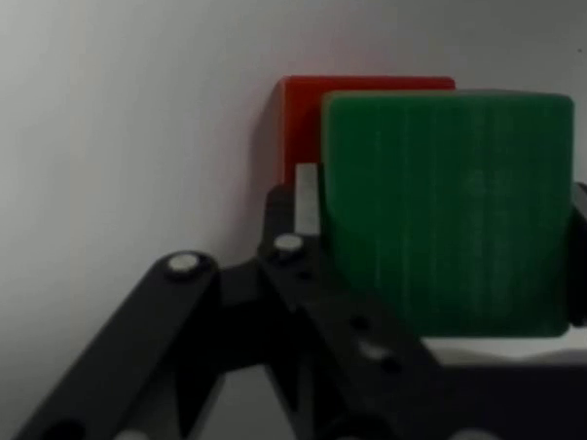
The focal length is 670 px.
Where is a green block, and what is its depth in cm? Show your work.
Position in the image: (444, 161)
Endpoints: (325, 211), (569, 214)
Size in pixels = √((569 − 325)² + (214 − 211)²) = 244 px
Real size ≈ 5.0 cm
Distance from the camera = focal length × real size / size in pixels = 670 × 5.0 / 244 = 13.7 cm
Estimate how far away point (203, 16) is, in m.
0.235
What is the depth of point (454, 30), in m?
0.241
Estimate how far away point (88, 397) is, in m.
0.087
